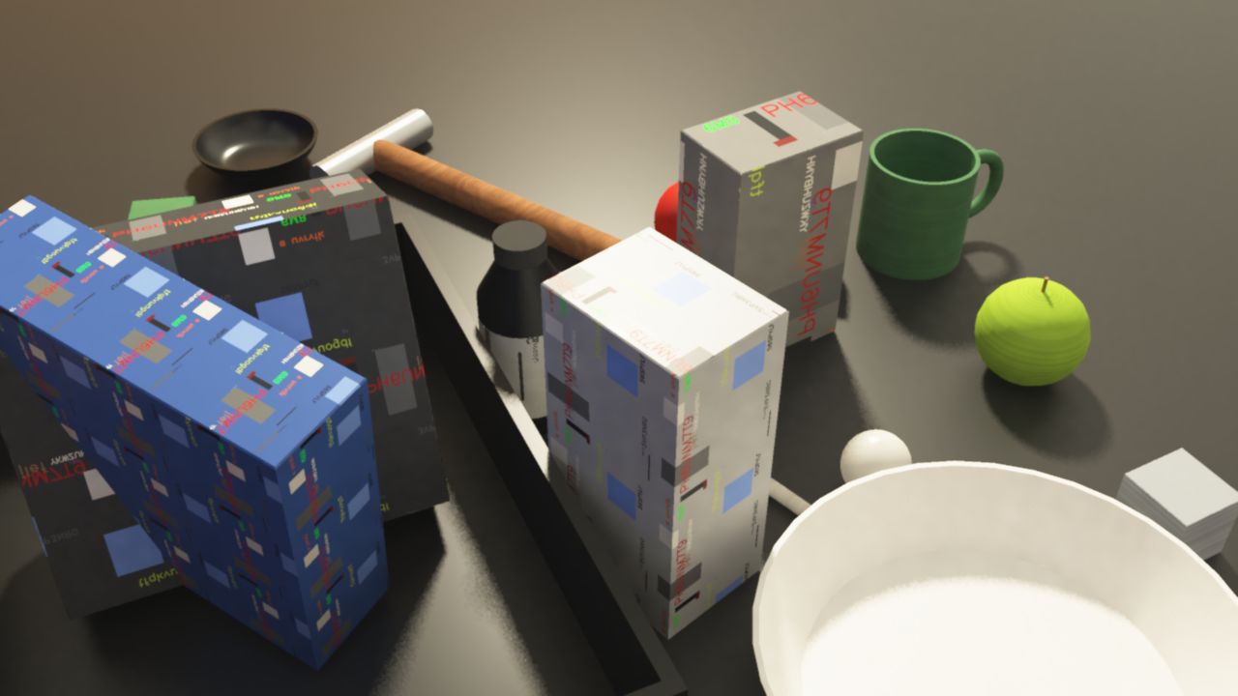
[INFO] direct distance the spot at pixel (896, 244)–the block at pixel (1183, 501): 27.9cm.
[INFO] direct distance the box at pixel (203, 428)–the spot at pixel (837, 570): 33.3cm.
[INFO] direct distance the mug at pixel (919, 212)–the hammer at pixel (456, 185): 33.9cm.
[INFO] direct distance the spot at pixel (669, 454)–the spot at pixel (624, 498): 5.9cm.
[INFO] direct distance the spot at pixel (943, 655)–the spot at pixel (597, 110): 59.6cm.
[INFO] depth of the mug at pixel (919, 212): 84.0cm.
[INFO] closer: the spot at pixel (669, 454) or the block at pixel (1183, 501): The spot at pixel (669, 454).
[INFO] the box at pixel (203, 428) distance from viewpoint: 50.1cm.
